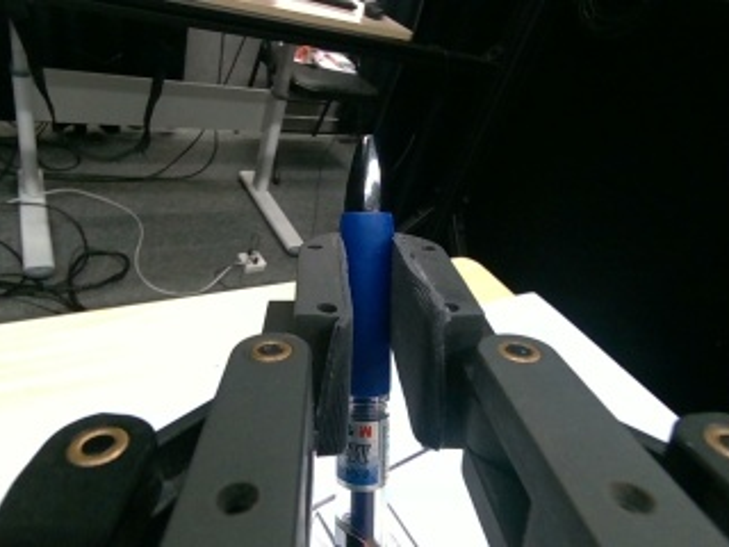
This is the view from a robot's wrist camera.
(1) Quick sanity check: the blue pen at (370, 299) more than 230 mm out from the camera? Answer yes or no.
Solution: No.
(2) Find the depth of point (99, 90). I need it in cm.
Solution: The camera is 131.5 cm from point (99, 90).
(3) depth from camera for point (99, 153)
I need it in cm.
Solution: Approximately 169.8 cm.
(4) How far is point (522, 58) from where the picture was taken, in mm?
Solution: It's 1156 mm away.
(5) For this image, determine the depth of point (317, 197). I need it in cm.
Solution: Close to 191.6 cm.
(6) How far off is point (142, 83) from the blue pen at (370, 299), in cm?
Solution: They're about 150.7 cm apart.
